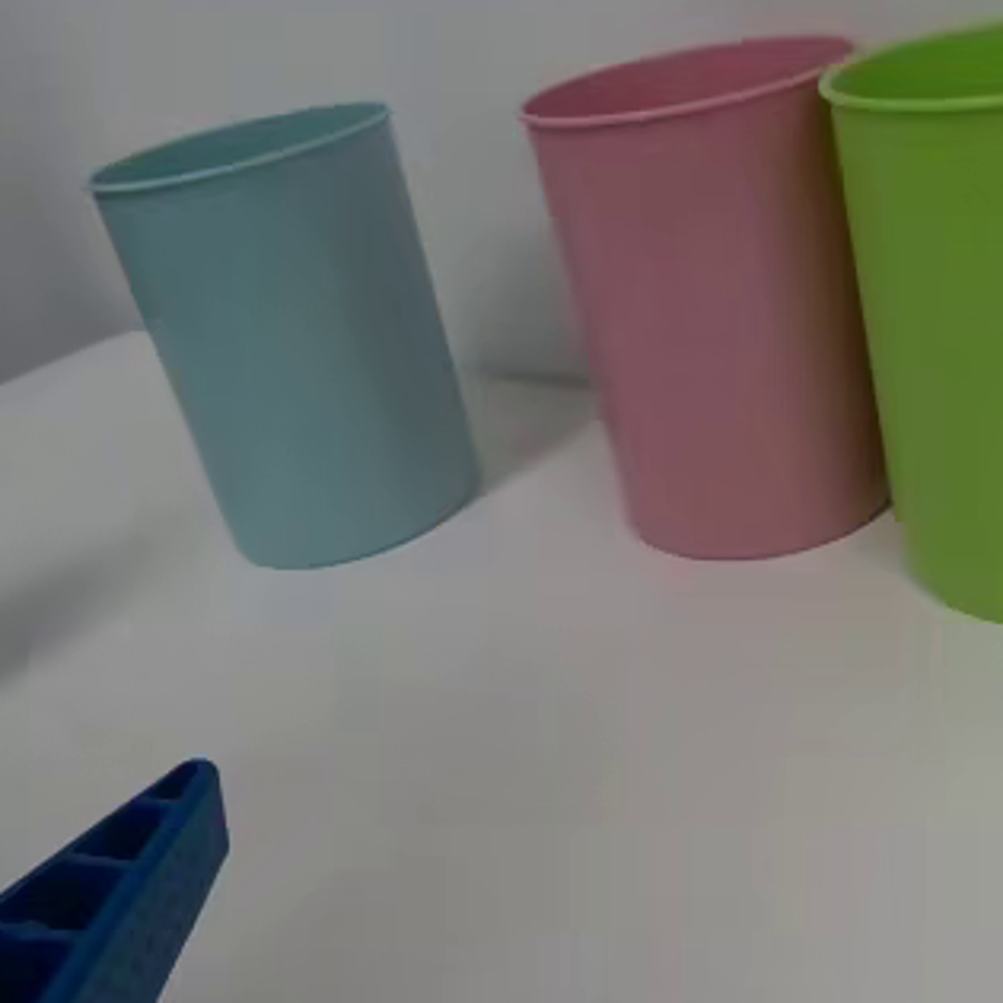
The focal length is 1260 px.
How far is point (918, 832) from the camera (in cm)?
42.8
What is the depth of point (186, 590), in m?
0.675
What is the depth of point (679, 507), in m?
0.603
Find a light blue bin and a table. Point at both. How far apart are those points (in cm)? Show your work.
Light blue bin: pixel (294, 339), depth ≈ 60.9 cm
Table: pixel (695, 931), depth ≈ 40.9 cm
Difference in the image plane ≈ 28.4 cm
Depth difference = 60.9 − 40.9 = 20.0 cm
Straight-line distance = √(difference in the image plane² + depth difference²) = √(28.4² + 20.0²) = 34.7 cm
